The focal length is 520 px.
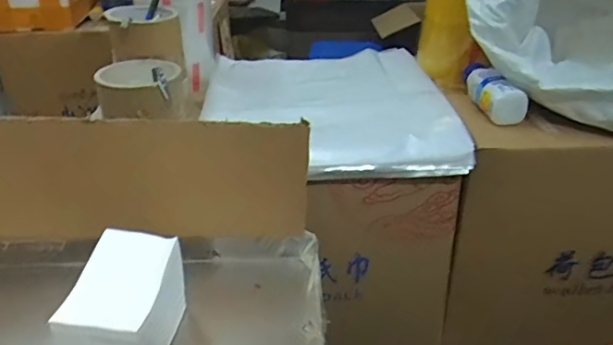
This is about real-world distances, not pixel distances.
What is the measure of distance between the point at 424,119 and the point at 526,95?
129 mm

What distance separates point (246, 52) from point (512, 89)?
2.22 meters

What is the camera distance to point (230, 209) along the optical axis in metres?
0.54

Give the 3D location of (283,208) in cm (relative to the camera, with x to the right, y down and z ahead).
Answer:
(-2.4, 3.7, 53.7)

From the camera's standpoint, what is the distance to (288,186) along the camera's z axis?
52.2 cm

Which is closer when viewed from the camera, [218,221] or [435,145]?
[218,221]

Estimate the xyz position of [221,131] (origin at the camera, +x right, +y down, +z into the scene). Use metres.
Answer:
(-0.080, -0.038, 0.486)

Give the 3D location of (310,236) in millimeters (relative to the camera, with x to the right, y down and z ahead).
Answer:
(4, 67, 545)

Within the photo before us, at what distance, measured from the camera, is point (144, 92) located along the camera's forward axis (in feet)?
1.92

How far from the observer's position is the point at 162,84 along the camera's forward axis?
0.59 m

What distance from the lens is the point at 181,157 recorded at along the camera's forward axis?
50.2 centimetres

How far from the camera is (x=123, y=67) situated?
0.64m

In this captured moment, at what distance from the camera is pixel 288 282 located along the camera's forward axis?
1.823 ft

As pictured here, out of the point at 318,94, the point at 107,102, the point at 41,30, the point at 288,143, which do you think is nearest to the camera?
the point at 288,143

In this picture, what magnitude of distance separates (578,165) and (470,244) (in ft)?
0.55

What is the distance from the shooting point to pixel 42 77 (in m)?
1.21

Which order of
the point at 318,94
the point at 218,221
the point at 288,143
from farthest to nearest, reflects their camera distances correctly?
the point at 318,94
the point at 218,221
the point at 288,143

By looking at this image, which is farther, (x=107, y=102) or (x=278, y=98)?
(x=278, y=98)

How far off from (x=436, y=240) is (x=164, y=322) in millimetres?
385

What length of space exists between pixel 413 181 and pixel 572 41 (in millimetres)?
519

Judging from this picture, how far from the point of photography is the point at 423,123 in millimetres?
642

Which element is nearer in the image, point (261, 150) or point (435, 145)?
point (261, 150)

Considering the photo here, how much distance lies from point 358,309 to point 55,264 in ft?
1.29
